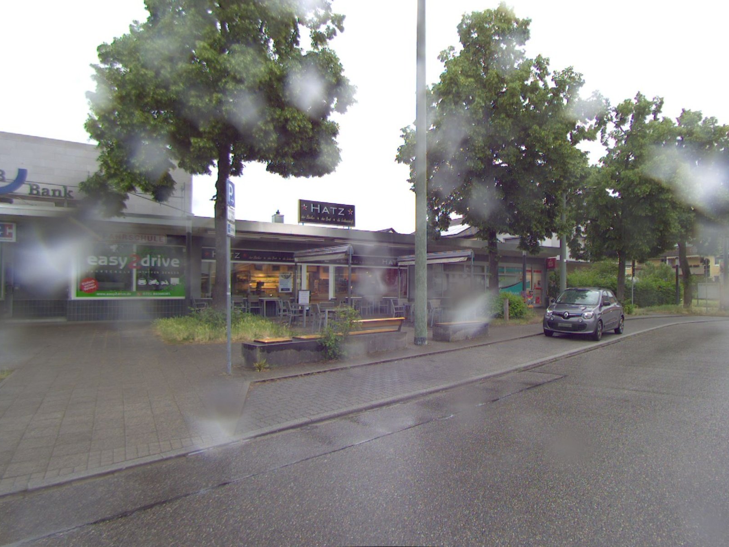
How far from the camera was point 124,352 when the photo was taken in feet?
31.6

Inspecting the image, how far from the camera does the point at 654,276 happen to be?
34887mm

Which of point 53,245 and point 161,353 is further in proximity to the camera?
point 53,245

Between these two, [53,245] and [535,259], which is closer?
[53,245]

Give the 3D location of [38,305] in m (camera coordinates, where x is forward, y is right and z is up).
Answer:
(17.98, -12.43, -1.18)

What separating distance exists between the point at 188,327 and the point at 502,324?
10178mm

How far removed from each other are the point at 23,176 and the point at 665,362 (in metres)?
20.0

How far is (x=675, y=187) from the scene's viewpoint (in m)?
21.3

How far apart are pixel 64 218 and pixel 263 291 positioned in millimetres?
9492

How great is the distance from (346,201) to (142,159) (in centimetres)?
1103

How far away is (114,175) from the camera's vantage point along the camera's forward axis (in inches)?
459

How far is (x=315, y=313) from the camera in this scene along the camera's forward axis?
667 inches

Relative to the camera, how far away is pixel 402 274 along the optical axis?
24.6 metres

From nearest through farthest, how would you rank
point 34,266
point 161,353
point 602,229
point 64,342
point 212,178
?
point 161,353, point 64,342, point 212,178, point 34,266, point 602,229

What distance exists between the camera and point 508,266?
2802 cm

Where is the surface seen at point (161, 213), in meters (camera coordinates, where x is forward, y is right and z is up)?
(17.21, -7.51, 2.14)

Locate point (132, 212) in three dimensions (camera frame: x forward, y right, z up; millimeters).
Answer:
(16782, -8330, 2108)

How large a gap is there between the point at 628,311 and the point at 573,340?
13.8 m

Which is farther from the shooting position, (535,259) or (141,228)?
(535,259)

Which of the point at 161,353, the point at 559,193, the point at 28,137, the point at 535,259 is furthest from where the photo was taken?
the point at 535,259

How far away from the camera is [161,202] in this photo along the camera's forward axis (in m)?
18.3

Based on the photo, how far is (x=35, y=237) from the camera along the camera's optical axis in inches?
707

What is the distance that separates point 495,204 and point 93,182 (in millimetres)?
14507
